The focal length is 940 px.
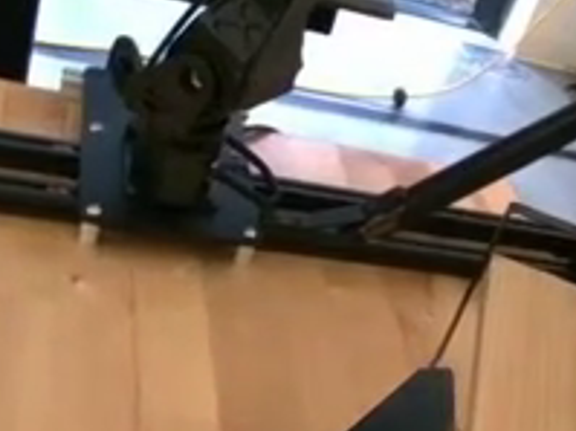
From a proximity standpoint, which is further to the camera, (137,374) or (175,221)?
(175,221)

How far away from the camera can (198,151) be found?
66.7 centimetres

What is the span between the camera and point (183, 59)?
24.55 inches

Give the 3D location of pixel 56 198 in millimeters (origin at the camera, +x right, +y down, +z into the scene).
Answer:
(-152, -11, 670)

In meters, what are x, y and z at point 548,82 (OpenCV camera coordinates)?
(0.993, -0.508, 3.474)

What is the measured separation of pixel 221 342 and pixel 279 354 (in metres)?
0.038

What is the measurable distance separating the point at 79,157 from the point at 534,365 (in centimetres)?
38.9

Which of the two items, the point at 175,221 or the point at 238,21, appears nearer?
the point at 238,21

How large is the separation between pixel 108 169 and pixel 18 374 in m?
0.193

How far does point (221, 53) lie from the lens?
61.3 cm

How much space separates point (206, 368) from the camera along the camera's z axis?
1.950ft

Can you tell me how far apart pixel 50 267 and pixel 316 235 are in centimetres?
19.3

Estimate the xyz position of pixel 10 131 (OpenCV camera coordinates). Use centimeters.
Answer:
(-19.4, -6.0, 71.6)

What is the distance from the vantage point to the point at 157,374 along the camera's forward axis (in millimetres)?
579

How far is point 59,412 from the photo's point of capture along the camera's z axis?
1.759ft

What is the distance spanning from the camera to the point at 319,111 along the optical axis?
2.742m

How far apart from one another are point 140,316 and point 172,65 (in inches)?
6.41

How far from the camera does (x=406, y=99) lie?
299.0 cm

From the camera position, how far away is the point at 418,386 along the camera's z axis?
95 millimetres

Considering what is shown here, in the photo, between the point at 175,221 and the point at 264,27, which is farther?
the point at 175,221

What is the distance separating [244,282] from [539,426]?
1.019 feet
